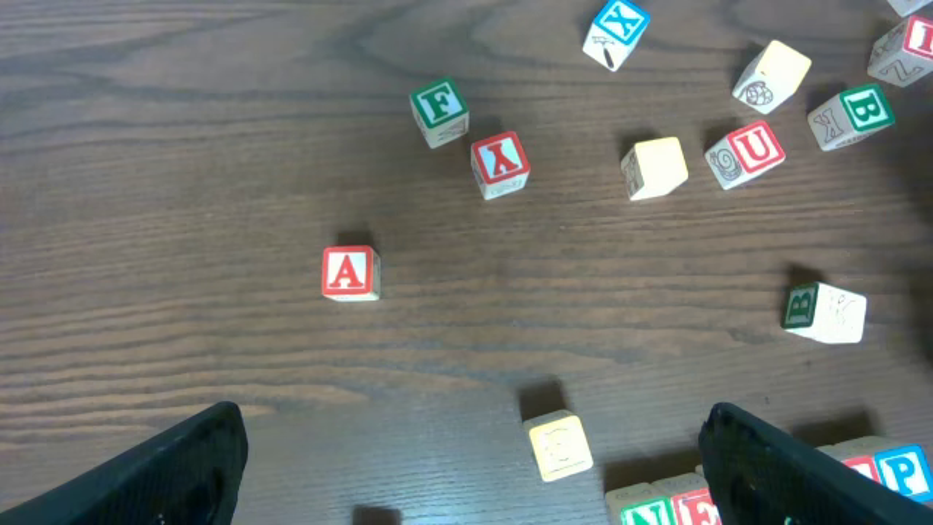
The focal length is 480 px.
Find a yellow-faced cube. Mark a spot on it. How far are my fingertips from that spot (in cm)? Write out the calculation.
Where the fingertips would meet: at (465, 431), depth ~ 9.5 cm
Yellow-faced cube: at (559, 446), depth ~ 27.1 cm
Forward = object depth - fingertip depth = 27.1 - 9.5 = 17.6 cm
Right of the fingertips ~ 5.2 cm
Down from the fingertips ~ 7.1 cm
Distance = sqrt(forward**2 + right**2 + down**2) = sqrt(17.6**2 + 5.2**2 + 7.1**2) = 19.7 cm
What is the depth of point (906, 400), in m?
0.308
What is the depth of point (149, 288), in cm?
31.7
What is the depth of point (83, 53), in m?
0.350
